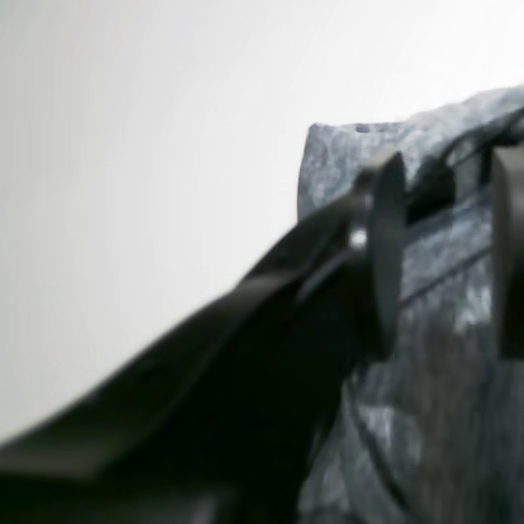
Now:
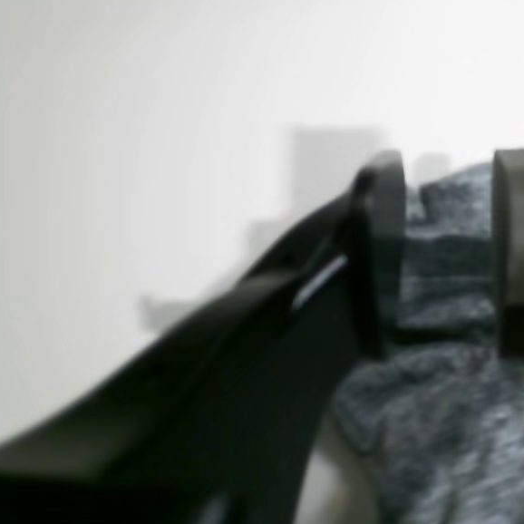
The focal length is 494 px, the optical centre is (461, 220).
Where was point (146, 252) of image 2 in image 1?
[155, 305]
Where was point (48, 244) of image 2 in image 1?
[99, 310]
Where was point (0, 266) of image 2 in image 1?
[76, 332]
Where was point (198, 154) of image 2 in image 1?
[175, 219]
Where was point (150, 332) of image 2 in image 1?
hidden
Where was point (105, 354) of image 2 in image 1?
hidden
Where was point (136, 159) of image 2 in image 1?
[140, 232]
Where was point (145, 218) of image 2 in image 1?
[151, 278]
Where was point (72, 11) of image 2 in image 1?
[92, 129]
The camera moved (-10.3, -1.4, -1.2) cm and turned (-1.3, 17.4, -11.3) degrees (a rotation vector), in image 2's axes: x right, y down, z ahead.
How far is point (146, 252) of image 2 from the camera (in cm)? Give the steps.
Same point in image 1: (155, 305)
Lens distortion: small
Without the rotation = (155, 305) rotated by (1.3, -17.4, 11.3) degrees = (-123, 220)
Parallax in x = -123 − 146 = -269 px
Pixels from centre = -123 − 461 = -584 px
Depth = (focal length × move right − pixels from centre × move ahead) ÷ parallax = (494 × (-10.3) − (-584) × (-1.2)) ÷ (-269) = (-5088.2 − 700.8) ÷ (-269) = -5789 ÷ (-269) = 21.5 cm
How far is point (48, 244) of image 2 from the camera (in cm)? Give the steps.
Same point in image 1: (99, 310)
Lens distortion: small
Without the rotation = (99, 310) rotated by (1.3, -17.4, 11.3) degrees = (-223, 212)
Parallax in x = -223 − 48 = -271 px
Pixels from centre = -223 − 461 = -684 px
Depth = (focal length × move right − pixels from centre × move ahead) ÷ parallax = (494 × (-10.3) − (-684) × (-1.2)) ÷ (-271) = (-5088.2 − 820.8) ÷ (-271) = -5909 ÷ (-271) = 21.8 cm
